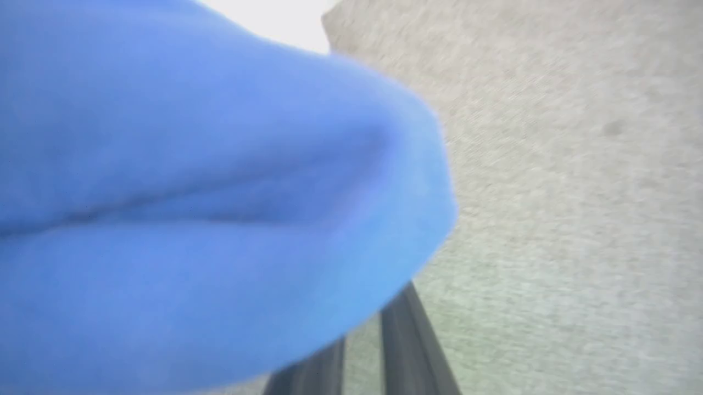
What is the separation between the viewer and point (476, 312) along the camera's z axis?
10.5 cm

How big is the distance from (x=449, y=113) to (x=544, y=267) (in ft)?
0.240

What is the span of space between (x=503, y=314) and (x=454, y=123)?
0.260ft

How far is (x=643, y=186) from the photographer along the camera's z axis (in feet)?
0.359

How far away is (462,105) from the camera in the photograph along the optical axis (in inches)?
4.53

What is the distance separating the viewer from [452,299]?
0.348ft

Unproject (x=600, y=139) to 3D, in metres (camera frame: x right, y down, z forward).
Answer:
(0.106, -0.024, 0.112)

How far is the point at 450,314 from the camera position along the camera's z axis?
0.346ft

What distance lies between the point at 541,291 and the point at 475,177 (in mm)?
52

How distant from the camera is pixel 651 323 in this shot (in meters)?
0.103

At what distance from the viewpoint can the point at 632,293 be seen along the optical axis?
0.105 meters

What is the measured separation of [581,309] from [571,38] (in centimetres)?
11.8

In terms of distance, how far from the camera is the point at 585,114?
0.372 feet

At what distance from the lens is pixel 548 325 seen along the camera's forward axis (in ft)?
0.342

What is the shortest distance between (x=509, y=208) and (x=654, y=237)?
0.063m

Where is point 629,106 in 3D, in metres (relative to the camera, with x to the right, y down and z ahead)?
(0.122, -0.040, 0.114)

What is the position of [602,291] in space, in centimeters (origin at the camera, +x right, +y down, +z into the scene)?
(10.1, 3.8, 10.5)

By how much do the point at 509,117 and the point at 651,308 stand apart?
9.7cm
